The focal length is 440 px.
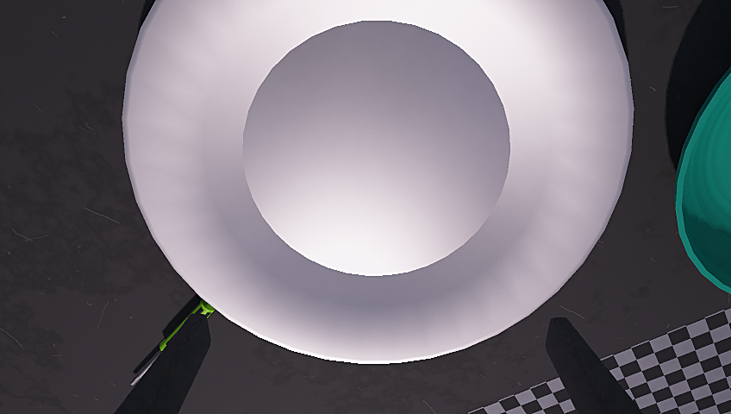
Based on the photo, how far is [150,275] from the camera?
287 millimetres

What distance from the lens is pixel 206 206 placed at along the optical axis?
0.25 m

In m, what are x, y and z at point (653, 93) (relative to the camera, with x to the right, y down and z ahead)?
(0.155, -0.061, 0.236)

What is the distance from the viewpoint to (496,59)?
223 millimetres

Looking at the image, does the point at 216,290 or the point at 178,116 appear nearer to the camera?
the point at 178,116

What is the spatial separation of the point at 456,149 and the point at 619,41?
9.0 centimetres

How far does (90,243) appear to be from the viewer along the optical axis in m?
0.28

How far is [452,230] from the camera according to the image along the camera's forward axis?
10.53 inches

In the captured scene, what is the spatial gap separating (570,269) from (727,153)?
10.7 cm

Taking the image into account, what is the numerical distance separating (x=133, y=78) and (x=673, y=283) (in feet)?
1.12

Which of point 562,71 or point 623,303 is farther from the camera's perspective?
point 623,303

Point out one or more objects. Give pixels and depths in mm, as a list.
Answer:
- plate [377,162]: 249 mm

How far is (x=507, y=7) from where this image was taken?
0.21m

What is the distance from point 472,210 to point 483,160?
1.21 inches

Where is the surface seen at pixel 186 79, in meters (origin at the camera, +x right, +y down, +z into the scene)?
(-0.089, -0.063, 0.219)

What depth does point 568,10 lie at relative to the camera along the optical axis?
0.20m

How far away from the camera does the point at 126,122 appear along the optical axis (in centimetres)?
21.9
